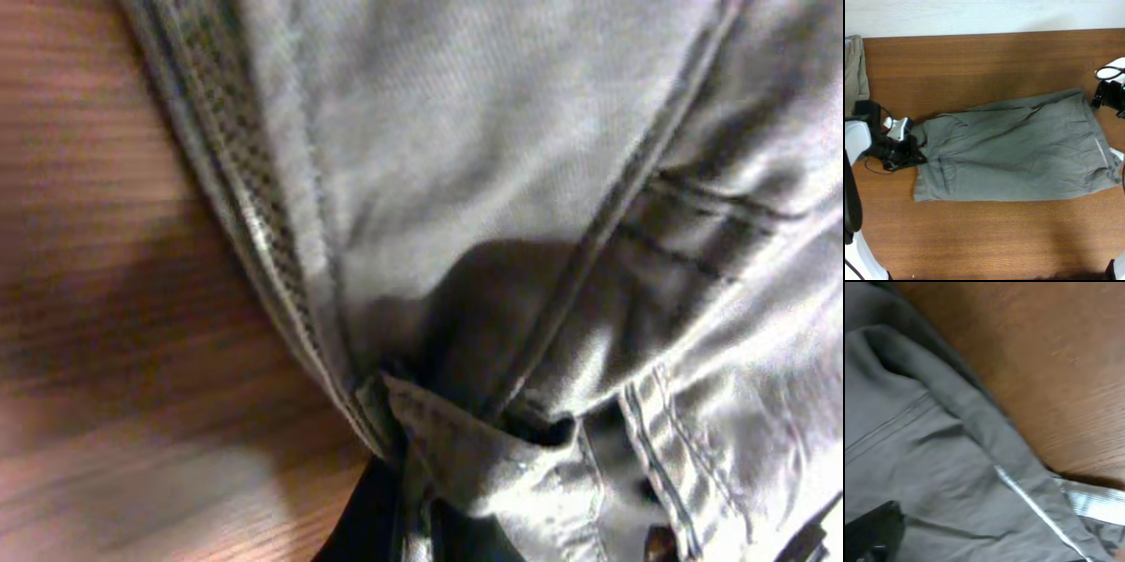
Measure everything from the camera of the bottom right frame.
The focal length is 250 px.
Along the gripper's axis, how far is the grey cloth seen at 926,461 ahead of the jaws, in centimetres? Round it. 10
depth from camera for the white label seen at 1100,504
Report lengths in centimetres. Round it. 20
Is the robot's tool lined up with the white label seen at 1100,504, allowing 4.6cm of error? No.
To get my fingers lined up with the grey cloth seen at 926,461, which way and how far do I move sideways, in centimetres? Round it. left 7
